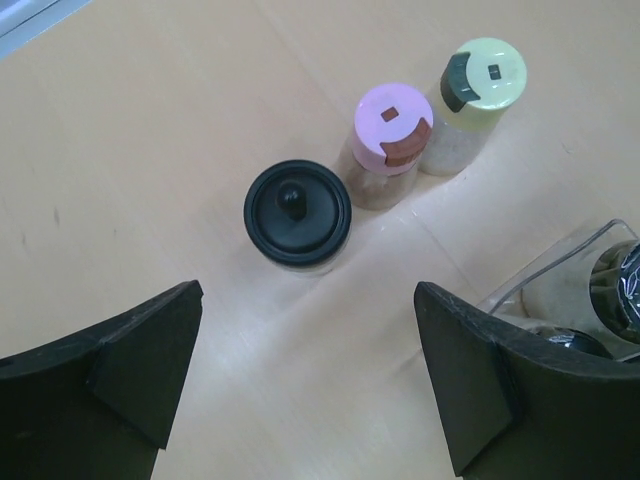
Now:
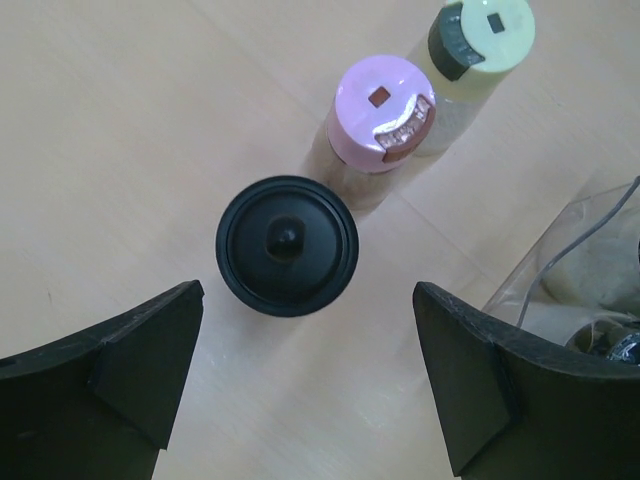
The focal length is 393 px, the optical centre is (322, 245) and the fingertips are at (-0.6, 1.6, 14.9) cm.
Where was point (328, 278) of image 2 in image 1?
[323, 237]
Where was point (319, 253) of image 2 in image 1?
[320, 217]
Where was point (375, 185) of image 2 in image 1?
[388, 191]
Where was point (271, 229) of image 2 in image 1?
[281, 189]
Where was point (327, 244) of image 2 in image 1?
[327, 212]
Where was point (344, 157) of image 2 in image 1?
[357, 158]
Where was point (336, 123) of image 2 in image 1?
[353, 130]
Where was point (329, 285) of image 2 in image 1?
[323, 242]
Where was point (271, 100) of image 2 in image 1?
[317, 109]
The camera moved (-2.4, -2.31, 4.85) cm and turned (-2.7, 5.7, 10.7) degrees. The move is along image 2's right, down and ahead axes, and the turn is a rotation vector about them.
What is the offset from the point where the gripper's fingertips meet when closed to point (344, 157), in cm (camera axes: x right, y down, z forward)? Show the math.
Same point in image 1: (357, 158)
Lens distortion: small
Corrected for the turn = (357, 158) rotated by (2.7, -5.7, -10.7) degrees = (300, 137)
Shift in x = 300 - 344 = -44 px
Pixels from centre = 300 - 322 = -22 px
Depth = (focal length × move right - pixels from centre × move ahead) / shift = (393 × (-2.4) - (-22) × 4.85) / (-44) = (-943.2 - (-106.7)) / (-44) = -836.5 / (-44) = 19.0 cm
Right of the camera = (x - centre x) × depth / focal length = (344 - 322) × 19.0 / 393 = 1.1 cm
Down from the camera = (y - centre y) × depth / focal length = (157 - 245) × 19.0 / 393 = -4.3 cm
Offset = (right, down, depth) - fingertips = (1.1, -4.3, 19.0) - (-0.6, 1.6, 14.9) = (1.7, -5.9, 4.1) cm
Would the fingertips close on that exact spot? no
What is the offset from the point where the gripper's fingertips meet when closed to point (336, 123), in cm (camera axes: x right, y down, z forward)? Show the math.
Same point in image 1: (353, 130)
Lens distortion: small
Corrected for the turn = (353, 130) rotated by (2.7, -5.7, -10.7) degrees = (290, 110)
Shift in x = 290 - 336 = -46 px
Pixels from centre = 290 - 322 = -32 px
Depth = (focal length × move right - pixels from centre × move ahead) / shift = (393 × (-2.4) - (-32) × 4.85) / (-46) = (-943.2 - (-155.2)) / (-46) = -788 / (-46) = 17.1 cm
Right of the camera = (x - centre x) × depth / focal length = (336 - 322) × 17.1 / 393 = 0.6 cm
Down from the camera = (y - centre y) × depth / focal length = (123 - 245) × 17.1 / 393 = -5.3 cm
Offset = (right, down, depth) - fingertips = (0.6, -5.3, 17.1) - (-0.6, 1.6, 14.9) = (1.2, -6.9, 2.2) cm
Would the fingertips close on that exact spot? no
